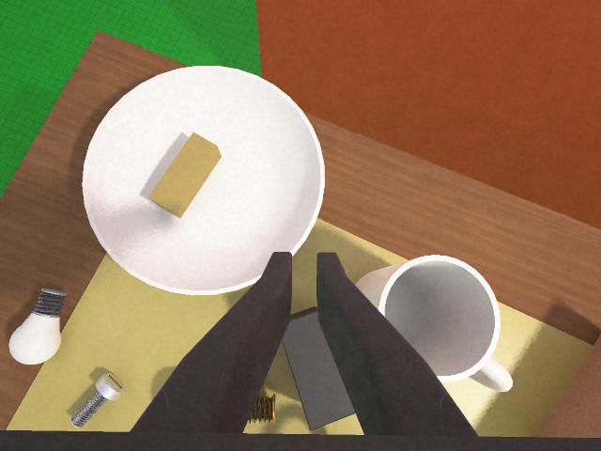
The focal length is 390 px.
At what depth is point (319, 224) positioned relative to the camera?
312 mm

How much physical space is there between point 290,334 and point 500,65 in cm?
61.4

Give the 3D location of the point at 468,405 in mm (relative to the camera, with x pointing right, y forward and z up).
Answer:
(126, 292, -135)

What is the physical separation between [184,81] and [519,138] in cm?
73.8

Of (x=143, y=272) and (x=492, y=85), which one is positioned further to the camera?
(x=492, y=85)

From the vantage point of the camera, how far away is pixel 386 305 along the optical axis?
298mm

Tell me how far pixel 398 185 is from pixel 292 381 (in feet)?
0.578

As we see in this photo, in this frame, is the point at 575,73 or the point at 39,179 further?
the point at 575,73

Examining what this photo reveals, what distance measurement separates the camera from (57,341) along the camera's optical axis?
0.270 meters

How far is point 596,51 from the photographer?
54.4 cm

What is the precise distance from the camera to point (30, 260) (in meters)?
0.296

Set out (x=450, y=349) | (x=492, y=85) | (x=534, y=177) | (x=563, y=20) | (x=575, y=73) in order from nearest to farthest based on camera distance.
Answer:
(x=450, y=349), (x=563, y=20), (x=575, y=73), (x=492, y=85), (x=534, y=177)

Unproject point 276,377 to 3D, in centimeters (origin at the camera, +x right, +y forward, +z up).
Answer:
(-1.8, 28.8, -11.3)

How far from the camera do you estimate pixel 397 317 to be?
29.7cm

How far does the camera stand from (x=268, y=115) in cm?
30.3

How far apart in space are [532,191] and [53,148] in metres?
1.024

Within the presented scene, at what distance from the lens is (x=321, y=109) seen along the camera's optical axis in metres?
0.991

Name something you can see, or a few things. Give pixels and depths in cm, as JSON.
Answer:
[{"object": "block", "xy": [186, 175], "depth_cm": 28.4}, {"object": "bulb", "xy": [39, 330], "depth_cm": 26.2}, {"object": "bolt", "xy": [99, 398], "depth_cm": 26.6}, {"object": "bowl", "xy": [233, 200], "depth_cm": 30.7}, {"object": "mug", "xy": [442, 316], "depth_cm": 27.2}, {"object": "box", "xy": [315, 370], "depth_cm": 23.2}]
